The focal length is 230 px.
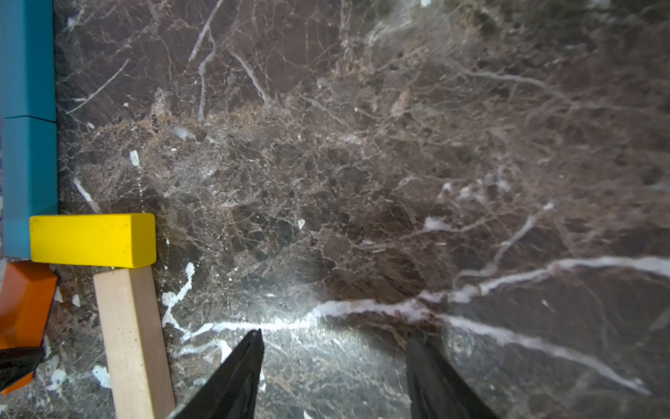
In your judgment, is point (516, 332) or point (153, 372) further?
point (153, 372)

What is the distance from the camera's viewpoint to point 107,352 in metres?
0.144

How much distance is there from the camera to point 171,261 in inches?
5.85

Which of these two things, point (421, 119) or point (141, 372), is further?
point (141, 372)

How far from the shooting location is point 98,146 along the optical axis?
161 millimetres

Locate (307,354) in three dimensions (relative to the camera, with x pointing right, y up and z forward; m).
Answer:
(-0.014, -0.074, 0.128)

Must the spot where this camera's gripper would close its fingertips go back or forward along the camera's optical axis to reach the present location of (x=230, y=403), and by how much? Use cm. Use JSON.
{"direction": "back", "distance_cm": 2.7}

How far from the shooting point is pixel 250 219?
0.134 meters

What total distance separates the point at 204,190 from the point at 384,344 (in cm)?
12.9

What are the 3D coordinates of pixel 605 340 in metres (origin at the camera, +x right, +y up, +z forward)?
(0.112, -0.050, 0.096)

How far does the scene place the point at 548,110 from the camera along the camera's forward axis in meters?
0.099

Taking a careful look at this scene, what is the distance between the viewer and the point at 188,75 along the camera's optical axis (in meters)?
0.141

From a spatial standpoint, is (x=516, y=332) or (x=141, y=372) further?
(x=141, y=372)

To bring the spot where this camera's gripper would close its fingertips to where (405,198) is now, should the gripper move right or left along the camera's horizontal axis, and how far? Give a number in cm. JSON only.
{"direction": "right", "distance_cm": 3.4}

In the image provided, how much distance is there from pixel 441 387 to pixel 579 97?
0.118 metres

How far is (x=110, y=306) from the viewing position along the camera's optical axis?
142 millimetres

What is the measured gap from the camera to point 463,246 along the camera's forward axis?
108mm

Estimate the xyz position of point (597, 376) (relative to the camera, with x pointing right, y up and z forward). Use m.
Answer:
(0.110, -0.065, 0.097)

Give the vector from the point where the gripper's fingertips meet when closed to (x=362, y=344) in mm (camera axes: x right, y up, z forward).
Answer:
(14, -14, 26)

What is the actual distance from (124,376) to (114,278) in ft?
0.184

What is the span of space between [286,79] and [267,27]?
0.096 feet

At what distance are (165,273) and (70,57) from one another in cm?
15.9

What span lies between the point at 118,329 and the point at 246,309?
0.265 feet

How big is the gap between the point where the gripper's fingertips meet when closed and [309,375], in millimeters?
49

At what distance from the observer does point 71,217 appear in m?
0.147
